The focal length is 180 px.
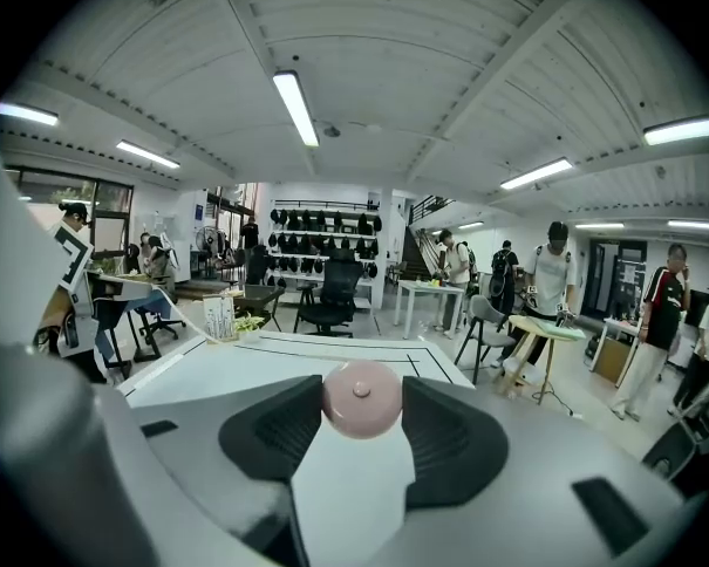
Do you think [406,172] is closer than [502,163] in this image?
No

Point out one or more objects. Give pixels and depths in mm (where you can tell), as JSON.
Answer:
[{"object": "black office chair", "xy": [331, 295], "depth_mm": 2189}, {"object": "small round pink tape measure", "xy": [361, 401]}]

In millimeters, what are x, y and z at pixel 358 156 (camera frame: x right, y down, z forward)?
(51, -2339, 2876)

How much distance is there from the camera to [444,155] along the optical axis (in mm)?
2381

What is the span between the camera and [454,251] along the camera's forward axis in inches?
94.09

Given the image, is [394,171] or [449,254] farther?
[394,171]

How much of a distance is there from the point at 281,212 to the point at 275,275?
3.807ft

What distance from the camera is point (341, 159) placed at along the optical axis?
3.059 meters

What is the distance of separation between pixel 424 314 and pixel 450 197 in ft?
8.835

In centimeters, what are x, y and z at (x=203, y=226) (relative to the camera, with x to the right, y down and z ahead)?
(-462.8, -177.2, 439.8)

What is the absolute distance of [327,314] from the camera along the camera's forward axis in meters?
1.905

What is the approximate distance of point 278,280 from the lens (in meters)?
3.190

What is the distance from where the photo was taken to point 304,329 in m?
2.376

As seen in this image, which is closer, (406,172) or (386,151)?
(386,151)

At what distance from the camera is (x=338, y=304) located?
226.4cm

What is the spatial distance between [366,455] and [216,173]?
498.7 cm

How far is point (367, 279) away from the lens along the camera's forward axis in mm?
3428

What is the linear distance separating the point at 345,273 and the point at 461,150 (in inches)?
103.32
